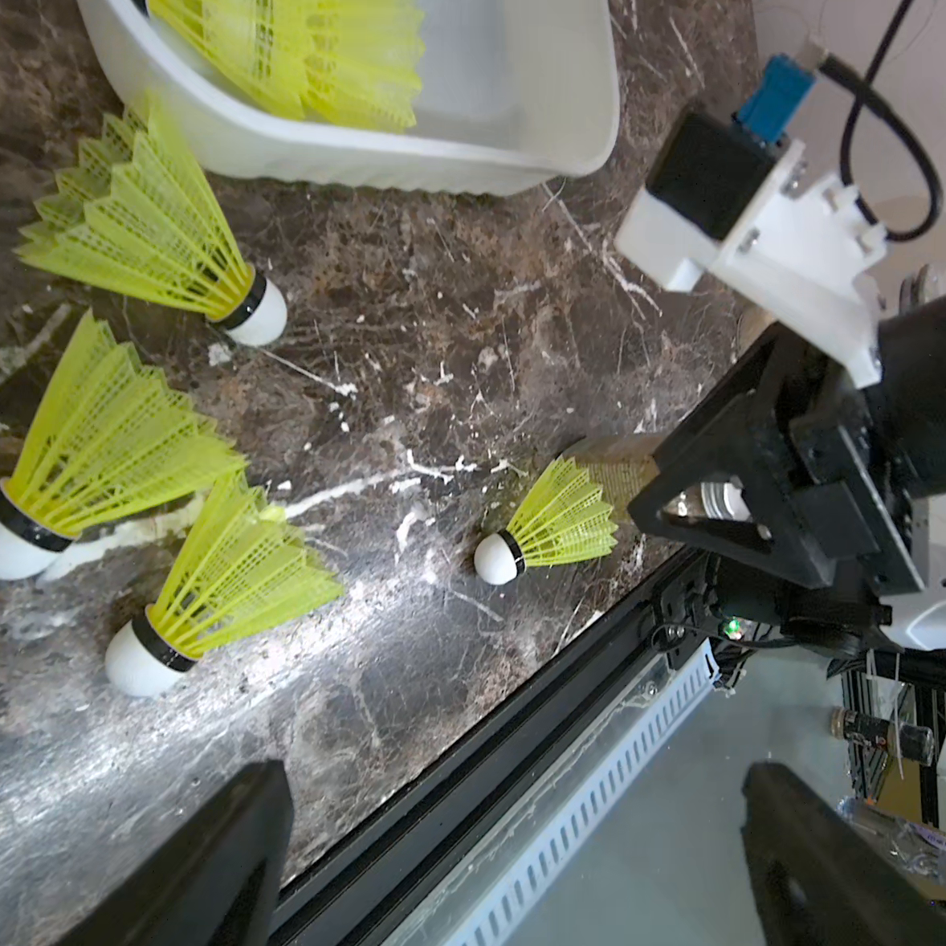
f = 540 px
Vertical direction of the white storage box at column 518, row 68 from the shuttlecock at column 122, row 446 in the frame: up
Side of the gripper the shuttlecock is on (as seen in the image): left
The shuttlecock lies, in relation to the white storage box at column 518, row 68, on the left side of it in the image.
Camera depth of the shuttlecock relative to the white storage box at column 518, row 68: closer.
